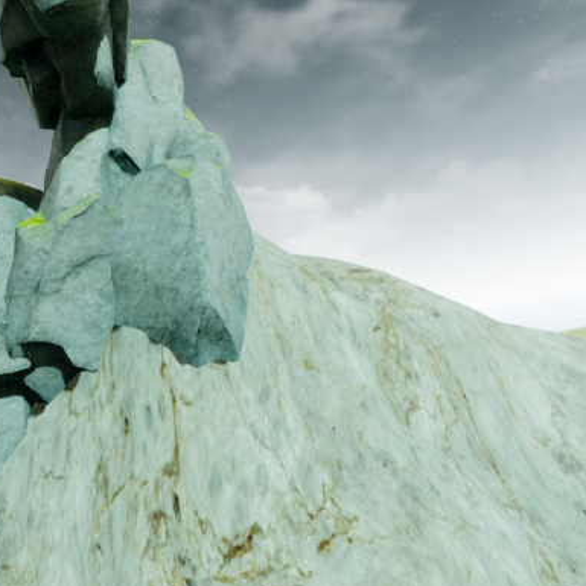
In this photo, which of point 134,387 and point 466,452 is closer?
point 134,387

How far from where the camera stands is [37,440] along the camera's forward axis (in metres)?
14.3

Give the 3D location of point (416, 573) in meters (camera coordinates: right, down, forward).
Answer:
(2.62, 6.18, 12.42)

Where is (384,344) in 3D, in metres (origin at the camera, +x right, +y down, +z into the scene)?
(2.81, 1.56, 16.71)

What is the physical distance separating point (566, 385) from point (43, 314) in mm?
17112

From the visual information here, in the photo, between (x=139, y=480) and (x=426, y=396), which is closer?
(x=139, y=480)

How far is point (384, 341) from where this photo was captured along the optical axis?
16.8m

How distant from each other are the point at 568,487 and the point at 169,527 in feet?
37.3

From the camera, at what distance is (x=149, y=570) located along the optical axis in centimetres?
1230

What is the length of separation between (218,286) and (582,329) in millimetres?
44689

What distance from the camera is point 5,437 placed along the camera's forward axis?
14128 millimetres

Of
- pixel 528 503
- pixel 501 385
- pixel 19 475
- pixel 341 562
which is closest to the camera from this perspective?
pixel 341 562

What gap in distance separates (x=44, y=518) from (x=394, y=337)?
11633 millimetres

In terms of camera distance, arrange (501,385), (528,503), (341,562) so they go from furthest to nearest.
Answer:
(501,385) > (528,503) > (341,562)

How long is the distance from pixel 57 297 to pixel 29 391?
11.3 feet

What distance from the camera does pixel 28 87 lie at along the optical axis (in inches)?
577

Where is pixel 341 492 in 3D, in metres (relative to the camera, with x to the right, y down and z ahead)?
(1.14, 5.12, 13.90)

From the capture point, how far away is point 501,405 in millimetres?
16856

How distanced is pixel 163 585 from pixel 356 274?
38.0ft

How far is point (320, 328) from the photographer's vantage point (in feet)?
53.2

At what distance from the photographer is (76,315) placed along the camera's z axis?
1384cm

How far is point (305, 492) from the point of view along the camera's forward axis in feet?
45.0
